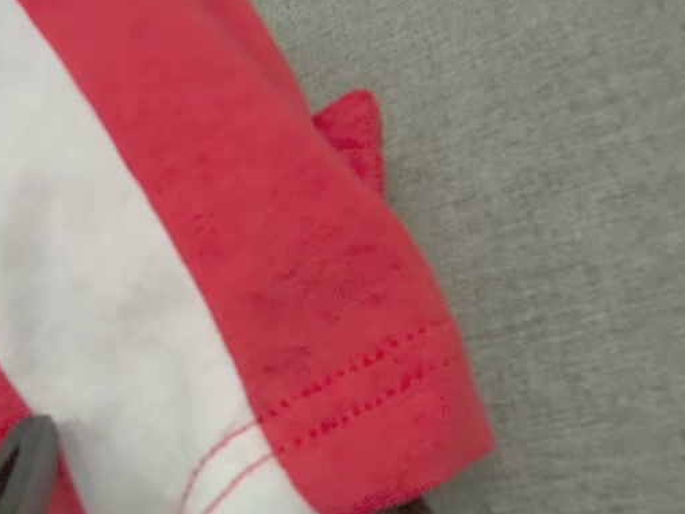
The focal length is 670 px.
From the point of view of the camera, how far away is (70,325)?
90 mm

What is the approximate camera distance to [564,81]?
134 mm

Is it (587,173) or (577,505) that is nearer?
(577,505)

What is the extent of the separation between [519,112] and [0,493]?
0.109m

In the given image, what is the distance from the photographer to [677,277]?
0.107 meters

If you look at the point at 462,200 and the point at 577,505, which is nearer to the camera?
the point at 577,505

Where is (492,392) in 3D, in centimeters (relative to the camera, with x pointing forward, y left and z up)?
(10.6, -2.2, -2.0)

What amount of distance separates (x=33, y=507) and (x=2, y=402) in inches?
0.77

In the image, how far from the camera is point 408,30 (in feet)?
0.524

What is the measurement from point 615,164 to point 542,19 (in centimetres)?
4.0

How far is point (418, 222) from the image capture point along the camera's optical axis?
0.421 feet

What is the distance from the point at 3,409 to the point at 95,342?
0.017 meters

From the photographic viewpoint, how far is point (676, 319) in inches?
4.07

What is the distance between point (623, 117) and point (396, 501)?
7.8 cm

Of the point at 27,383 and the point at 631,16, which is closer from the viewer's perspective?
the point at 27,383

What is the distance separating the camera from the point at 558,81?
5.31 inches

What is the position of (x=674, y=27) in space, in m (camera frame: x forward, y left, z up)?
(0.133, -0.055, 0.038)

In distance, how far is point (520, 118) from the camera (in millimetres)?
133

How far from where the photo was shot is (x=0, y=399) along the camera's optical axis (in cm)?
8.9

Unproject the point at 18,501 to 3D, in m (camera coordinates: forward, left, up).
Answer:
(0.073, 0.039, -0.030)

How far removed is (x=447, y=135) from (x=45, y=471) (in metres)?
0.095
